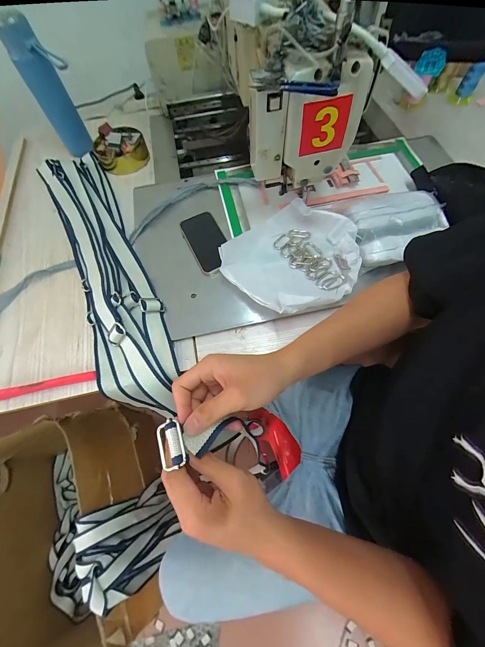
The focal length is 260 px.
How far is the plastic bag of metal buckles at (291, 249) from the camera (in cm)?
47.9
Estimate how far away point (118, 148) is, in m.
0.62
